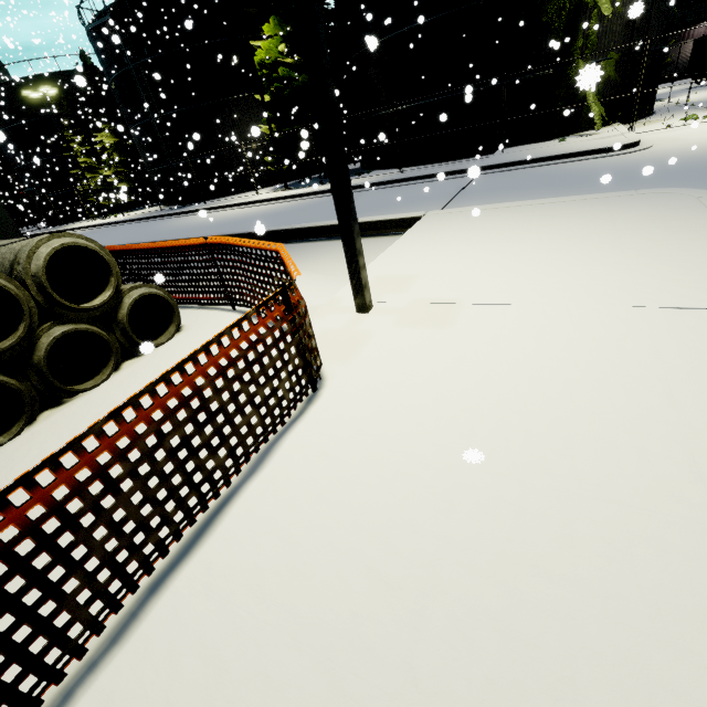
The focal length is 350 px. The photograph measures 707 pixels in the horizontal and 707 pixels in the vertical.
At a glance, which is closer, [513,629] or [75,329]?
[513,629]

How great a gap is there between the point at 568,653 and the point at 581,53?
22.9 meters

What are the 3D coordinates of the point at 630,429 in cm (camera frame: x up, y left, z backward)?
(-51, -186, -238)

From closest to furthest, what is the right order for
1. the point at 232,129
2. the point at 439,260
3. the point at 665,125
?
the point at 439,260 → the point at 665,125 → the point at 232,129

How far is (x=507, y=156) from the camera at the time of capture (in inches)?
609

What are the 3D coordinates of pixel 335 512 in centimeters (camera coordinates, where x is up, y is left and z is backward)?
(-102, 12, -227)

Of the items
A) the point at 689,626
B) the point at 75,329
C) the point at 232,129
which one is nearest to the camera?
the point at 689,626

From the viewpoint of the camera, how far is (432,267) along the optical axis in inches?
223

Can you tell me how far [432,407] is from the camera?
2936 mm

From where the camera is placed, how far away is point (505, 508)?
2080 millimetres

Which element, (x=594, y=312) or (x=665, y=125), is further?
(x=665, y=125)

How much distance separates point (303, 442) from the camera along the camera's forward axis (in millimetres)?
2873

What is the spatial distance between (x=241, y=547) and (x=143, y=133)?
115ft

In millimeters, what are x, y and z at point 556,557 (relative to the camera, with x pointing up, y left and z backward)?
(-1047, -1042, -1816)

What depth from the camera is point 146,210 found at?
32.8 m

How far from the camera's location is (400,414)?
9.61 feet

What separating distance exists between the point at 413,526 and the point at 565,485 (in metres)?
0.95

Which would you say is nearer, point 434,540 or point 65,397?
point 434,540

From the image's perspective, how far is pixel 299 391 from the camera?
317cm

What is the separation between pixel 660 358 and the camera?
291cm

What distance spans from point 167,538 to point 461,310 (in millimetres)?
3580

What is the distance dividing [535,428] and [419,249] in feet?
15.7

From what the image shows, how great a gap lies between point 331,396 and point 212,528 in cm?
143
